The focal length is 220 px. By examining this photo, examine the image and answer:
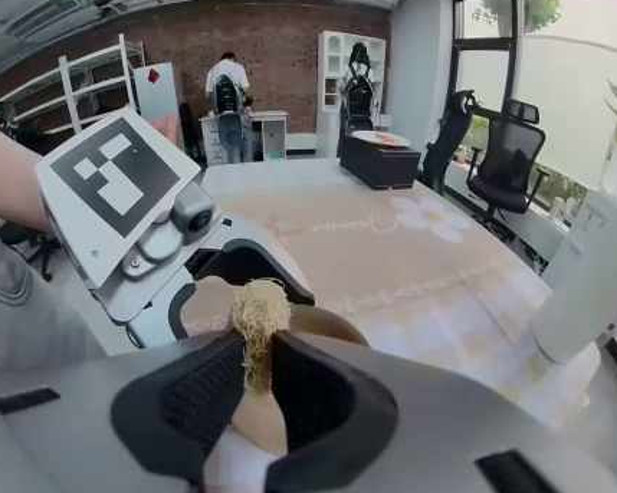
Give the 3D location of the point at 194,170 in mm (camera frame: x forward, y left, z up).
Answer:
(121, 72, 49)

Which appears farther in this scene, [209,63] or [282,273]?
[209,63]

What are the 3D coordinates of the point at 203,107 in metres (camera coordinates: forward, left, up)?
(2.551, 1.483, 2.067)

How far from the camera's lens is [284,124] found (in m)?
2.657

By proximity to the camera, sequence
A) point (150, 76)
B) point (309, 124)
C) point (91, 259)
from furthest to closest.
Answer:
point (309, 124) → point (150, 76) → point (91, 259)

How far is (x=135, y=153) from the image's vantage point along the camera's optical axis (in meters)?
0.094

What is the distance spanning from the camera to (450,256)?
1.126 ft

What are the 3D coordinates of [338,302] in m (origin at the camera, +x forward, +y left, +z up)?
(0.259, -0.036, -0.066)

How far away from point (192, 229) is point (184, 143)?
118.69 inches

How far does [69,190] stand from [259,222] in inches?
12.53

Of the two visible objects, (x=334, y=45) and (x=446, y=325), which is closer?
(x=446, y=325)

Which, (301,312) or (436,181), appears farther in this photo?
(436,181)

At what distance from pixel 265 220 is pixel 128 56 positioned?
12.170 ft

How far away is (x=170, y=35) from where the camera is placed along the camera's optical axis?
5.790ft

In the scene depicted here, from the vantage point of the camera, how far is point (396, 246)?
0.353 metres

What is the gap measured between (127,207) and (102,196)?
1.4 centimetres

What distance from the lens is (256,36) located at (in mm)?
2159

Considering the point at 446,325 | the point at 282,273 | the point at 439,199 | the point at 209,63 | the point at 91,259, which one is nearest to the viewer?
the point at 91,259

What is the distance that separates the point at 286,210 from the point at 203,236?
287mm

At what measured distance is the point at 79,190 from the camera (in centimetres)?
6.7

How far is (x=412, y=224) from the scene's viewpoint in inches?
16.10

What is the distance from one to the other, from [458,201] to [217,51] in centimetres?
371.1

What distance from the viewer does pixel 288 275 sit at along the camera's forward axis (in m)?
0.178
